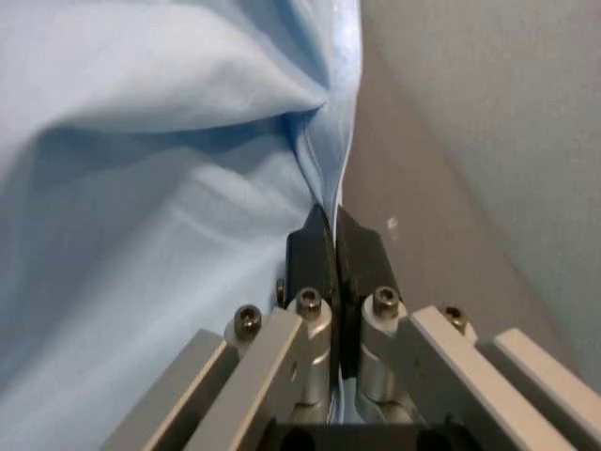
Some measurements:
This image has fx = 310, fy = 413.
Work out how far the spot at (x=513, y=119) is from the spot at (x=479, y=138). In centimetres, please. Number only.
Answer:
3.8
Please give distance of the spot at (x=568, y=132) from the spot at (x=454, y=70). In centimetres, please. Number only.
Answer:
13.4
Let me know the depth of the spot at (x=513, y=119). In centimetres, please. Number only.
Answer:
36.2
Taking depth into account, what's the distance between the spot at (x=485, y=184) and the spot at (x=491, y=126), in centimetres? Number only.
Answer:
5.6
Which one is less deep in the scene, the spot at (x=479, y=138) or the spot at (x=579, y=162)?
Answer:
spot at (x=579, y=162)
